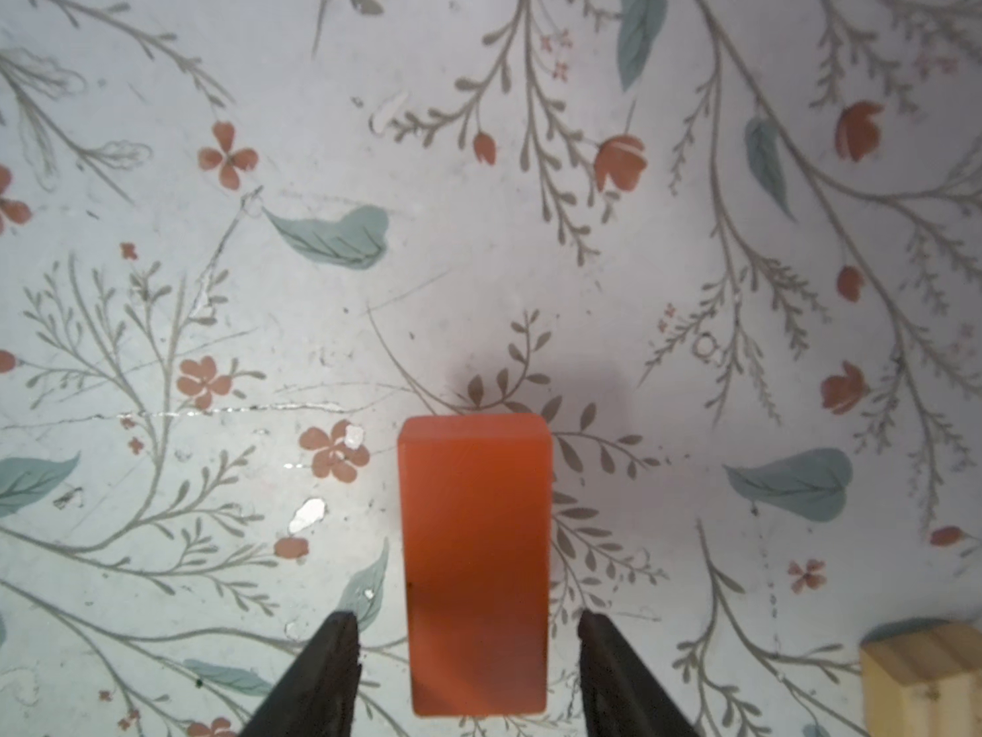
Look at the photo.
Input: What's the distance from my viewpoint to the red-orange block at (x=474, y=563)?
a. 2.7 centimetres
b. 15.8 centimetres
c. 4.9 centimetres
d. 8.8 centimetres
Output: d
Input: What lateral offset separates the red-orange block at (x=474, y=563) from the gripper's fingertips?
Output: 0.2 centimetres to the right.
Input: For pointing straight at the red-orange block at (x=474, y=563), is the needed shift up or down in the camera frame?
a. up
b. down
Output: a
